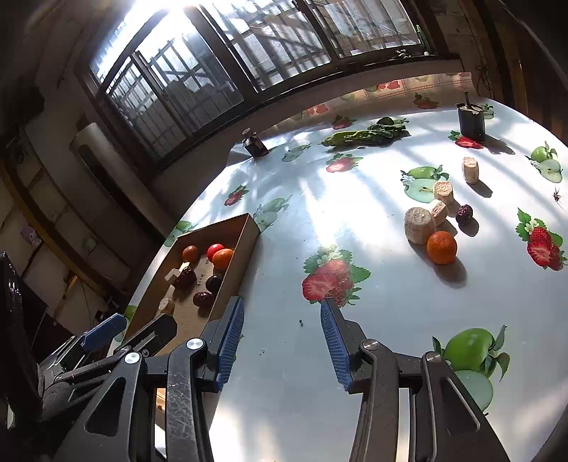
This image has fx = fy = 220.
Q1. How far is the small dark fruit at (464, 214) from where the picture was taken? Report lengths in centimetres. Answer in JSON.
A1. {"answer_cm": 16.6}

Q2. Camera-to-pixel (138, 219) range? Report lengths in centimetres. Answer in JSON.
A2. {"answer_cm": 165.0}

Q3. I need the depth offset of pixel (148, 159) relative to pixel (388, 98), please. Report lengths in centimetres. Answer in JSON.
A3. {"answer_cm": 128.2}

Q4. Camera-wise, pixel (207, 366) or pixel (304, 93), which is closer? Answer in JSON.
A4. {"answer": "pixel (207, 366)"}

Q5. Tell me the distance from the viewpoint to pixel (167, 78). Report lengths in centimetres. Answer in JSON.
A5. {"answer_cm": 114.4}

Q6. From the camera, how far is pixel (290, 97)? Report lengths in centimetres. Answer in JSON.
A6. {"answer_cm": 105.6}

